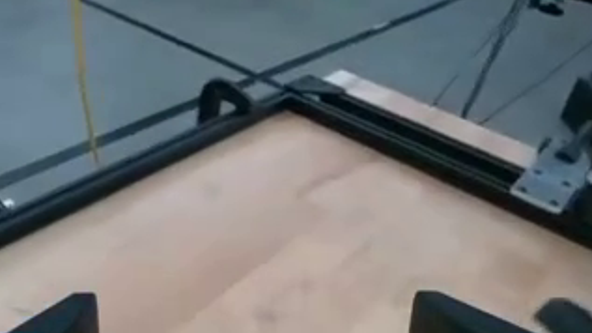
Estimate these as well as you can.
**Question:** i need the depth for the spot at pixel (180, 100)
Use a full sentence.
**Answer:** The range from the camera to the spot at pixel (180, 100) is 271.1 centimeters.

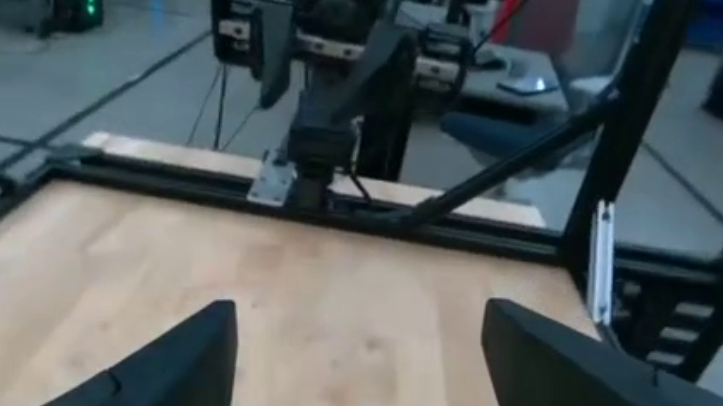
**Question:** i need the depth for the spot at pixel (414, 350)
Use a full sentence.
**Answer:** The range from the camera to the spot at pixel (414, 350) is 57.1 centimeters.

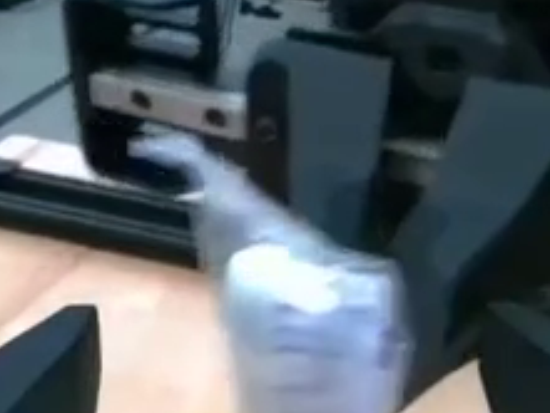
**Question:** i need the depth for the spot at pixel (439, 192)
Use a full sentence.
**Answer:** The range from the camera to the spot at pixel (439, 192) is 14.7 centimeters.

